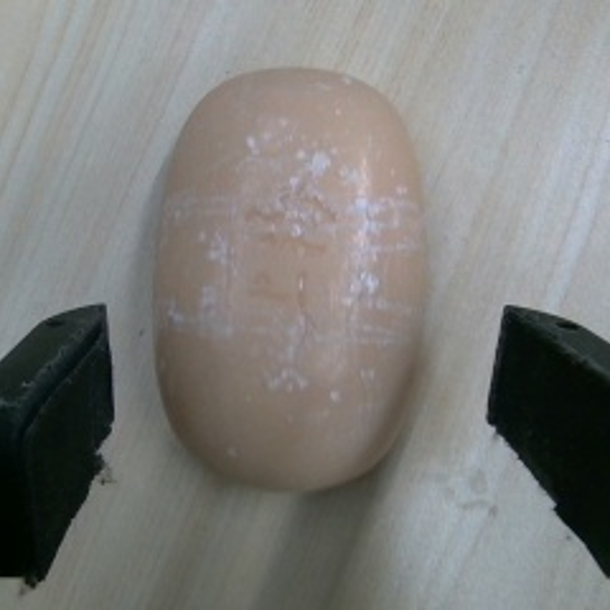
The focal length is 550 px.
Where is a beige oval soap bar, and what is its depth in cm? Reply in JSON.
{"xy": [288, 273], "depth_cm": 10.9}
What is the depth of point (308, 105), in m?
0.114
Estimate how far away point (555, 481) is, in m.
0.082
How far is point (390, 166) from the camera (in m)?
0.113
